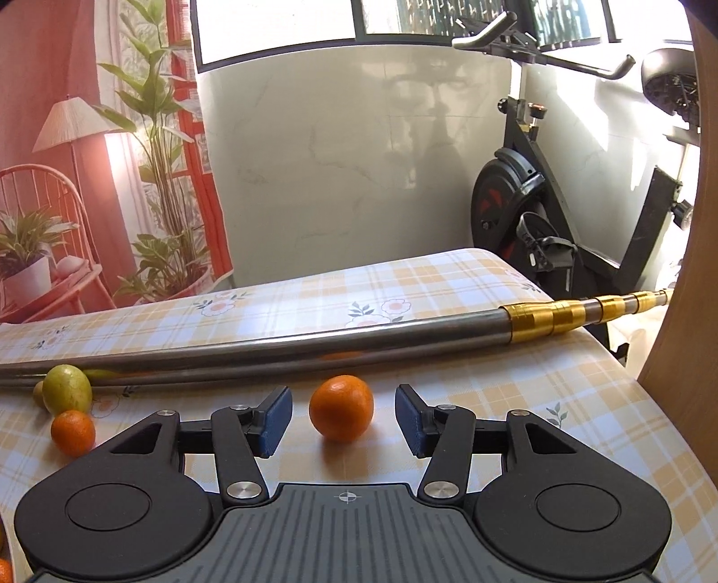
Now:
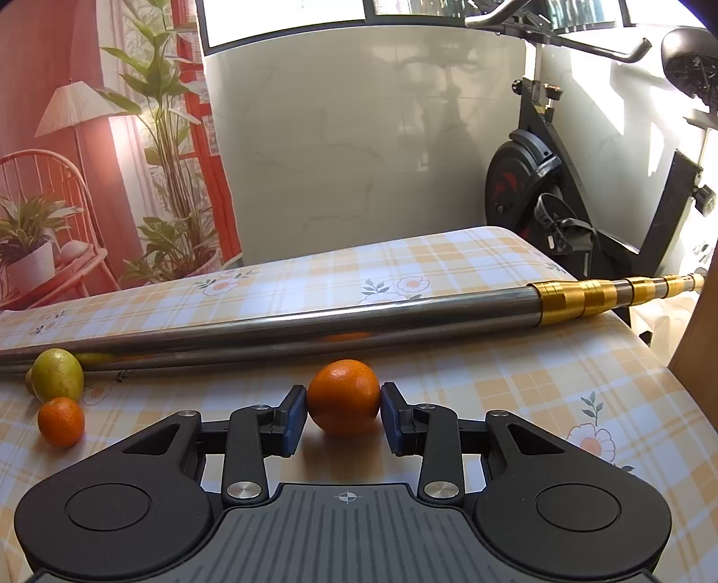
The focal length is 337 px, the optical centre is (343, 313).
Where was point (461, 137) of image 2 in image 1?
[448, 155]
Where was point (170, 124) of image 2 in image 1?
[164, 142]
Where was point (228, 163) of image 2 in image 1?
[219, 181]
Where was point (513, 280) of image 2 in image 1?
[489, 302]
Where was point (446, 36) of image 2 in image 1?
[435, 53]
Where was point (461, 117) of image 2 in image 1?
[448, 134]
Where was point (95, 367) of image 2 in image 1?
[102, 382]
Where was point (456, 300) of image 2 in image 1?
[433, 322]
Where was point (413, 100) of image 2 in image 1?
[401, 119]
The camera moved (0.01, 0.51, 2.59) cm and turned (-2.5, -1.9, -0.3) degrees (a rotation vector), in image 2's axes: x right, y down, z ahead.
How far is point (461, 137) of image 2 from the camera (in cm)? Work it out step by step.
Same point in image 1: (448, 155)
Lens distortion: too large to triangulate
Depth by eye ≈ 112.9 cm
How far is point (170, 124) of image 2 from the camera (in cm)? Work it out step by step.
Same point in image 1: (164, 142)
Lens distortion: too large to triangulate
Depth by eye ≈ 79.1 cm
